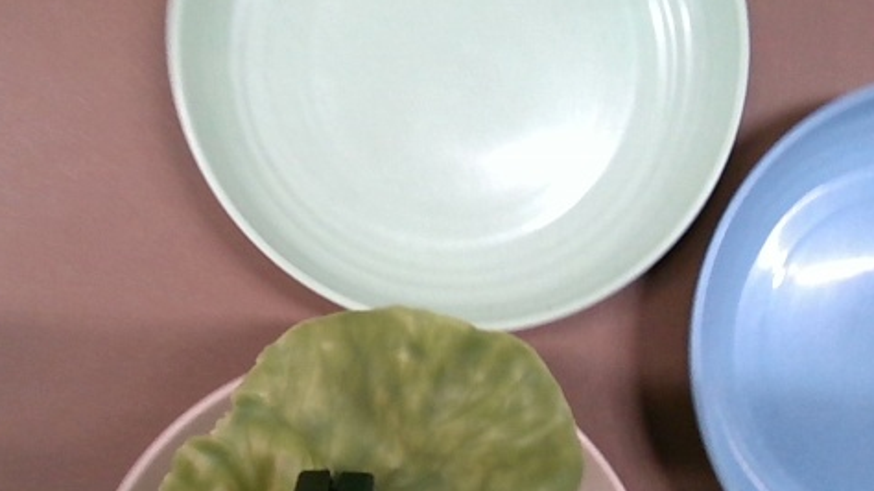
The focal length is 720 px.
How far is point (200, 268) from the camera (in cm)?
26.1
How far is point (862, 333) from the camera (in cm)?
26.8
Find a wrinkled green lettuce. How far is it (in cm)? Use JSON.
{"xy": [445, 407], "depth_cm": 17.5}
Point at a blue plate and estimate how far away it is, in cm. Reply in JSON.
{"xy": [826, 327], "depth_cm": 26.7}
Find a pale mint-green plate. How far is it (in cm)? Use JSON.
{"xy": [458, 32], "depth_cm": 26.0}
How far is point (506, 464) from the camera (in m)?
0.18
